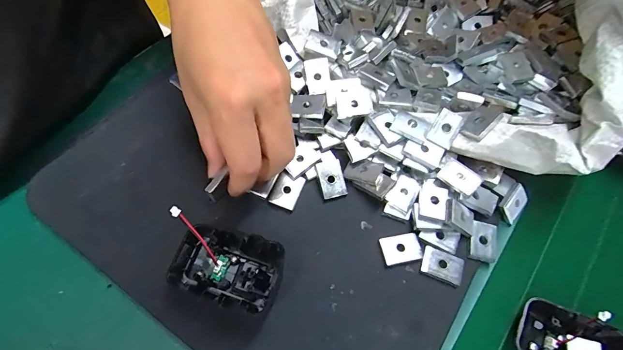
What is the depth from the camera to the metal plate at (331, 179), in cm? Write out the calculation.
Edges: (325, 156), (336, 197)
Actual size across the line of sight ≈ 3.3 cm
Size in pixels = √((336 - 325)² + (197 - 156)²) = 42 px
Focal length ≈ 340 px
Depth = focal length × actual size / size in pixels = 340 × 3.3 / 42 = 26.7 cm
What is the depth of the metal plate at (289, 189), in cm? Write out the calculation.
Edges: (300, 176), (286, 209)
Actual size across the line of sight ≈ 2.7 cm
Size in pixels = √((300 - 286)² + (209 - 176)²) = 36 px
Depth = focal length × actual size / size in pixels = 340 × 2.7 / 36 = 25.5 cm
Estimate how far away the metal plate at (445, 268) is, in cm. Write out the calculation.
Edges: (422, 257), (462, 274)
Actual size across the line of sight ≈ 3.1 cm
Size in pixels = √((462 - 422)² + (274 - 257)²) = 43 px
Depth = focal length × actual size / size in pixels = 340 × 3.1 / 43 = 24.5 cm
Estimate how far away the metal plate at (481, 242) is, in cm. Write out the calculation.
Edges: (482, 222), (482, 262)
Actual size across the line of sight ≈ 3.0 cm
Size in pixels = 262 - 222 = 40 px
Depth = focal length × actual size / size in pixels = 340 × 3.0 / 40 = 25.5 cm
